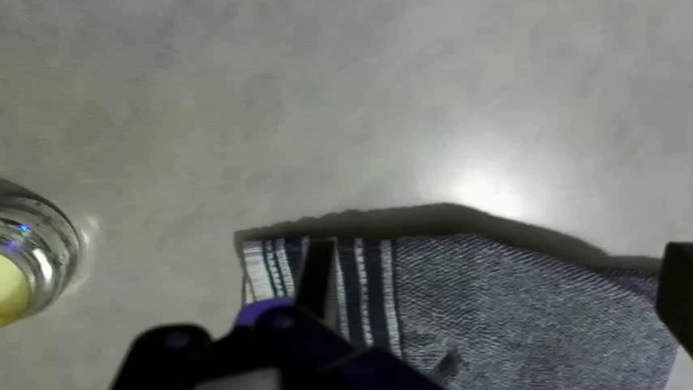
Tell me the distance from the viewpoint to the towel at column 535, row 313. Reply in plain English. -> From the viewpoint of this photo, the towel at column 535, row 313 is 17.8in away.
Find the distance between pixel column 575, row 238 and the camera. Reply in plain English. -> The camera depth at pixel column 575, row 238 is 18.7in.
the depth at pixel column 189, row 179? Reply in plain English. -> Relative to the camera, pixel column 189, row 179 sits at a depth of 17.1in.
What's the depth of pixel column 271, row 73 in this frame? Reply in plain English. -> Relative to the camera, pixel column 271, row 73 sits at a depth of 16.2in.
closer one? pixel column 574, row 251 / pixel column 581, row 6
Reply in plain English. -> Out of pixel column 574, row 251 and pixel column 581, row 6, closest to the camera is pixel column 581, row 6.
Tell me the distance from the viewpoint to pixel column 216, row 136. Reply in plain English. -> Pixel column 216, row 136 sits 16.7in from the camera.
